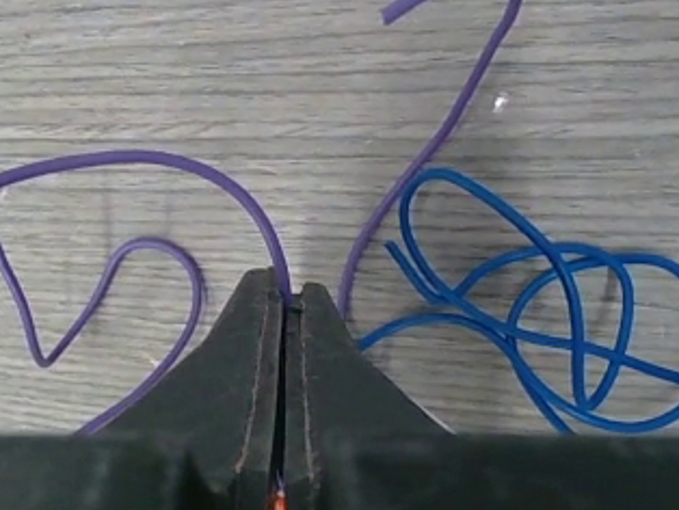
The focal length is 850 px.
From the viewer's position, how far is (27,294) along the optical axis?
0.19 metres

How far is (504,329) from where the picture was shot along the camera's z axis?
6.40 inches

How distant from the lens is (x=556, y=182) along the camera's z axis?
159 millimetres

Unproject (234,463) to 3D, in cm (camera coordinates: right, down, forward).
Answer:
(-0.9, 1.7, 7.2)

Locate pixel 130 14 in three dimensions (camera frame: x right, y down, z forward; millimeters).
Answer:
(-45, -52, 178)

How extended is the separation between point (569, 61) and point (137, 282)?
0.10 meters

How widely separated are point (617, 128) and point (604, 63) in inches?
0.47

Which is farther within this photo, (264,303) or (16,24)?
(16,24)

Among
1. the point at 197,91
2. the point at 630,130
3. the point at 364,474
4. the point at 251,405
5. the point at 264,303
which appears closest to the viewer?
the point at 364,474

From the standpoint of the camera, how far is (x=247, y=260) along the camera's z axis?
177 millimetres

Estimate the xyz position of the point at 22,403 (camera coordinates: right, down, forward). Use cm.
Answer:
(-7.4, 3.4, 19.5)

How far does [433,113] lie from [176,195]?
5.7 cm

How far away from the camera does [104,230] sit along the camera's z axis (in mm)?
185

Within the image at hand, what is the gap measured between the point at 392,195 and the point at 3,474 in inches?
5.41

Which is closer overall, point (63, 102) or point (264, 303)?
point (264, 303)

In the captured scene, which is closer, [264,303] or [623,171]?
[264,303]

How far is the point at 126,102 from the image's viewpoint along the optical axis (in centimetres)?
18.1

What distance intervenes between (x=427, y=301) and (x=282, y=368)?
6.7 cm

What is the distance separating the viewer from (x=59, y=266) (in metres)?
0.19

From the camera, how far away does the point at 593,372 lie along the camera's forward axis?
160mm

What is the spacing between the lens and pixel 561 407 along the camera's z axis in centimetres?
16.1

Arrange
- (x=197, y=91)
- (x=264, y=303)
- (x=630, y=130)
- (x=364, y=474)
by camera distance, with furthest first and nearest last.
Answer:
1. (x=197, y=91)
2. (x=630, y=130)
3. (x=264, y=303)
4. (x=364, y=474)

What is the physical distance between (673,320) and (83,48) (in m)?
0.13
